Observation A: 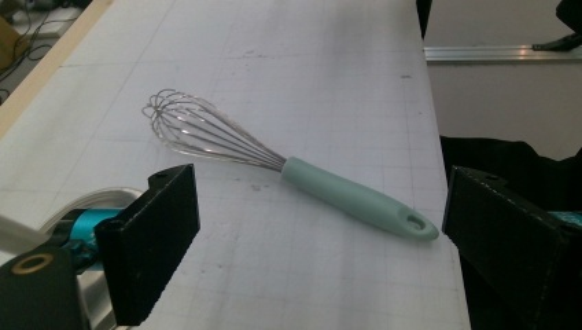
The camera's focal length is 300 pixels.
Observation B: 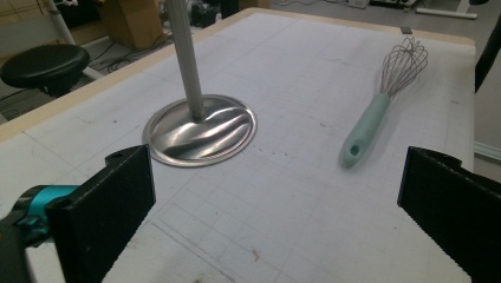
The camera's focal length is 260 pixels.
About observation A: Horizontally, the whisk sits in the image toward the left.
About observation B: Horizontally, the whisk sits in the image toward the right.
